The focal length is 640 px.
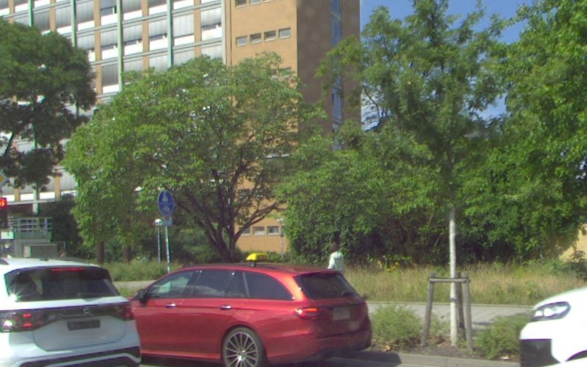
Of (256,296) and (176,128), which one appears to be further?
(176,128)

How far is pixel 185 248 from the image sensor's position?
157 feet

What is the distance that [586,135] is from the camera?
14.0 metres

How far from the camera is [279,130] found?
2170cm

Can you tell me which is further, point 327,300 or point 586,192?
point 586,192

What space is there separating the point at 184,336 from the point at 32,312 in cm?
294

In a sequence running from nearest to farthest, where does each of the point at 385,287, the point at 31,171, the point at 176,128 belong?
the point at 385,287 → the point at 176,128 → the point at 31,171

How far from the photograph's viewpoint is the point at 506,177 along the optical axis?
27485 mm

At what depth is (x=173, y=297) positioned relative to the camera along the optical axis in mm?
9330

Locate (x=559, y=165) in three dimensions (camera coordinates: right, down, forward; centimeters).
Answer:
(654, -43, 1561)

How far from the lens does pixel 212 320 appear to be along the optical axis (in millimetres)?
8588

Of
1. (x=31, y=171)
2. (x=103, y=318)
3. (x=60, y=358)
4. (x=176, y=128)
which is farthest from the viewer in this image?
(x=31, y=171)

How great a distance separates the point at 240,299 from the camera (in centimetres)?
847

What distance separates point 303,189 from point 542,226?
37.3 ft

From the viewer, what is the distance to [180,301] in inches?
357

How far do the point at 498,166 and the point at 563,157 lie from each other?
495 inches

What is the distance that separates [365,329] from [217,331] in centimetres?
207

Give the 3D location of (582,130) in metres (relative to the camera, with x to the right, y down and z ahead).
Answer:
(6.51, -1.16, 14.40)

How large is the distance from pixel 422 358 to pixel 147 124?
42.1 ft

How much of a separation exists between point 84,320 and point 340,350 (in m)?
3.17

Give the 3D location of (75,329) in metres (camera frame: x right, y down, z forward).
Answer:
(-2.25, 1.47, 6.69)

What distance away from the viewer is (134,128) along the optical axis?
19.6 m

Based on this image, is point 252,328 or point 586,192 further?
point 586,192
